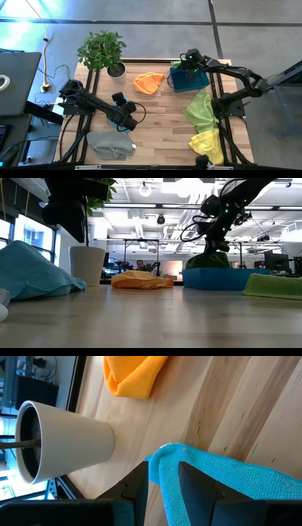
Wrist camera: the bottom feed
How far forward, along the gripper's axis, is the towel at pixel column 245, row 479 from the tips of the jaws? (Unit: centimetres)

3.3

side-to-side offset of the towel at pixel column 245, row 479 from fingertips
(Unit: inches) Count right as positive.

+3.3

